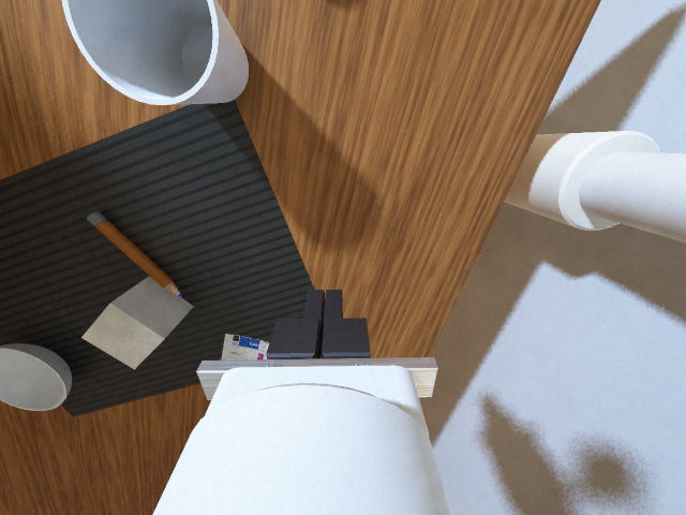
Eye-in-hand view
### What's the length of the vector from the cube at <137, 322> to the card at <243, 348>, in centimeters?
It comes to 12.2 centimeters.

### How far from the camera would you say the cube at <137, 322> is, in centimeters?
Depth: 25.8 centimeters.

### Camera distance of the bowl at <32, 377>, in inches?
Approximately 13.9 inches.

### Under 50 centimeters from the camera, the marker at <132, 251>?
yes

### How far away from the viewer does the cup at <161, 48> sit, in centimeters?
Looks like 20.0 centimeters.

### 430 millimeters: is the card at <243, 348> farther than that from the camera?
no

